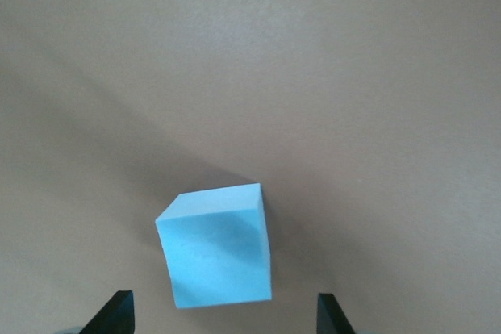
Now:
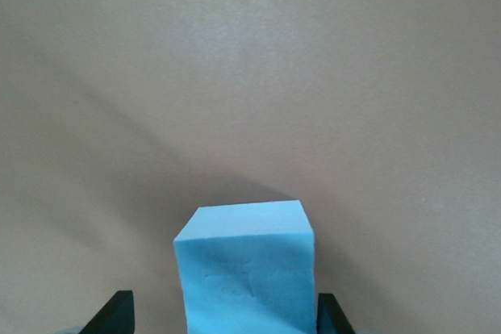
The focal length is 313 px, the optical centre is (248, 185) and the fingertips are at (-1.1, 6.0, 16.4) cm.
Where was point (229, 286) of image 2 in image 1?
[199, 252]
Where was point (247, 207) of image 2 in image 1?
[216, 191]
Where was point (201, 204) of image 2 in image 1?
[182, 188]
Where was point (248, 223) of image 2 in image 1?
[214, 204]
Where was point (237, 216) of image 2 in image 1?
[207, 199]
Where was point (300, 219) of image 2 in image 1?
[253, 198]
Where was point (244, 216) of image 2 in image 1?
[212, 199]
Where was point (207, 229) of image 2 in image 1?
[183, 210]
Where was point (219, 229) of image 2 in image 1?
[191, 209]
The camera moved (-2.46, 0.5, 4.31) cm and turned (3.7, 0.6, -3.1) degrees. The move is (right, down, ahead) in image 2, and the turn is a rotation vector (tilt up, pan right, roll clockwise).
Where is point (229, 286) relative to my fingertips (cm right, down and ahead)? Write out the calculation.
In image 1: (199, 252)
Lens distortion: small
Without the rotation = (199, 252) rotated by (-3.7, -0.6, 3.1) degrees = (191, 271)
Disparity in x = 191 - 229 = -38 px
Pixels from centre = 191 - 248 = -57 px
Depth = (focal length · move right - pixels from centre · move ahead) / disparity = (313 · (-2.46) - (-57) · 4.31) / (-38) = (-769.98 - (-245.67)) / (-38) = -524.31 / (-38) = 13.8 cm
Right of the camera = (x - centre x) · depth / focal length = (229 - 248) · 13.8 / 313 = -0.8 cm
Down from the camera = (y - centre y) · depth / focal length = (286 - 185) · 13.8 / 313 = 4.5 cm
From the fingertips = (right, down, depth) - fingertips = (-0.8, 4.5, 13.8) - (-1.1, 6.0, 16.4) = (0.3, -1.5, -2.6) cm
Would the fingertips close on that exact spot? maybe
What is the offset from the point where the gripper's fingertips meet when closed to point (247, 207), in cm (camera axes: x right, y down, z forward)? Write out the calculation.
In image 1: (216, 191)
Lens distortion: small
Without the rotation = (216, 191) rotated by (-3.7, -0.6, 3.1) degrees = (212, 209)
Disparity in x = 212 - 247 = -35 px
Pixels from centre = 212 - 248 = -36 px
Depth = (focal length · move right - pixels from centre · move ahead) / disparity = (313 · (-2.46) - (-36) · 4.31) / (-35) = (-769.98 - (-155.16)) / (-35) = -614.82 / (-35) = 17.6 cm
Right of the camera = (x - centre x) · depth / focal length = (247 - 248) · 17.6 / 313 = -0.1 cm
Down from the camera = (y - centre y) · depth / focal length = (207 - 185) · 17.6 / 313 = 1.2 cm
From the fingertips = (right, down, depth) - fingertips = (-0.1, 1.2, 17.6) - (-1.1, 6.0, 16.4) = (1.0, -4.8, 1.2) cm
Would the fingertips close on that exact spot? no
